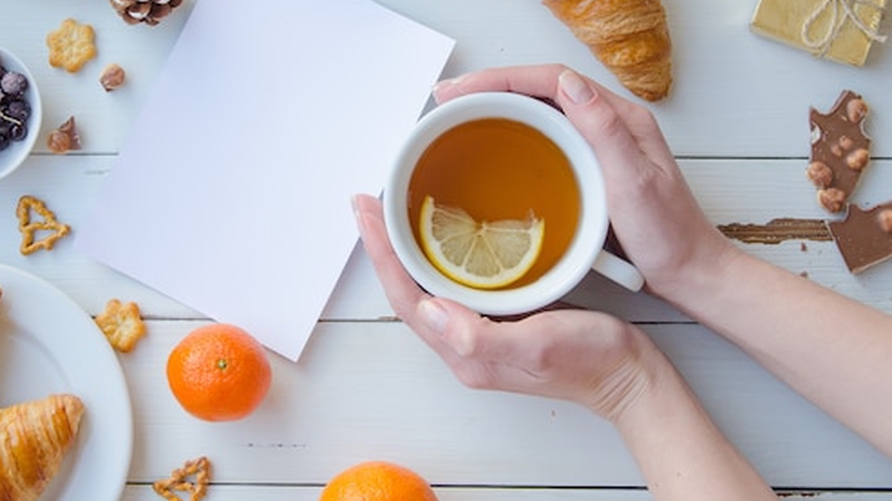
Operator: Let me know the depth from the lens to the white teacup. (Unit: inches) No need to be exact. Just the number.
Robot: 34
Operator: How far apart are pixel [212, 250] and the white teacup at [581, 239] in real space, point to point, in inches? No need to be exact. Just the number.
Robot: 9
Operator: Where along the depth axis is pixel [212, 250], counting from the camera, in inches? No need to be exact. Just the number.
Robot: 37
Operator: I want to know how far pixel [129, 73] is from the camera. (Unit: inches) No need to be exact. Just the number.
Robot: 38
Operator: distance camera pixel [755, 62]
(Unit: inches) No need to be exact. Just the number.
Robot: 37
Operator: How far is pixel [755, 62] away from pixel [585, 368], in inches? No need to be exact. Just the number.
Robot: 8
